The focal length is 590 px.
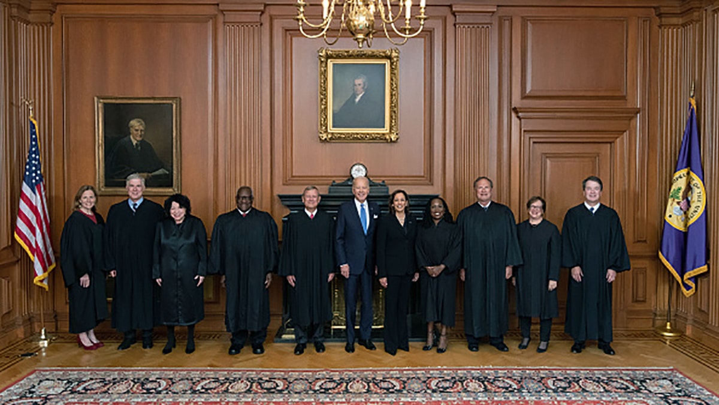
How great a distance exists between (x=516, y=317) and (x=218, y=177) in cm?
418

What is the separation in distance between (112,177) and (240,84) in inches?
78.8

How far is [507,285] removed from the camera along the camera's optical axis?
7.01 m

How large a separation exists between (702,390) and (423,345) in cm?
274

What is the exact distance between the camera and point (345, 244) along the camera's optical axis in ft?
21.7

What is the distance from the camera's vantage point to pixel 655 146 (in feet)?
24.8

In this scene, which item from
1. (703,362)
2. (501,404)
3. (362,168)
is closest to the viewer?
(501,404)

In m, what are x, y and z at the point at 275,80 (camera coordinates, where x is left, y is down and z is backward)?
(1.05, -1.54, -7.48)

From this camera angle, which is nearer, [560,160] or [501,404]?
[501,404]

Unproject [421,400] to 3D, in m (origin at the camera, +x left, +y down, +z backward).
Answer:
(-0.52, 1.67, -5.00)

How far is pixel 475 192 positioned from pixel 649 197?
7.53 ft

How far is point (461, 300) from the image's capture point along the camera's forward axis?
7.52 meters

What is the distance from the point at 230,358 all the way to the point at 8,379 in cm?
206

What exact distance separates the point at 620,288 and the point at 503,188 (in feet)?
6.45

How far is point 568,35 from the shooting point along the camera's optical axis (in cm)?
753

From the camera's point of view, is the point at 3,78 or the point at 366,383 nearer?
the point at 366,383

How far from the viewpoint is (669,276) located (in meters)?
7.48

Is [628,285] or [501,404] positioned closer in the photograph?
[501,404]

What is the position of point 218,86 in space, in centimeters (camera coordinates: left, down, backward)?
(178, -146, -750)

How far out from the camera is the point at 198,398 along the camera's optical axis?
5086 mm

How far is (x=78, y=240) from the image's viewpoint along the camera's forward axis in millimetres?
6562

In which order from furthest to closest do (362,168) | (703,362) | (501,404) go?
(362,168) → (703,362) → (501,404)

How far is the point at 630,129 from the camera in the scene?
7.54m
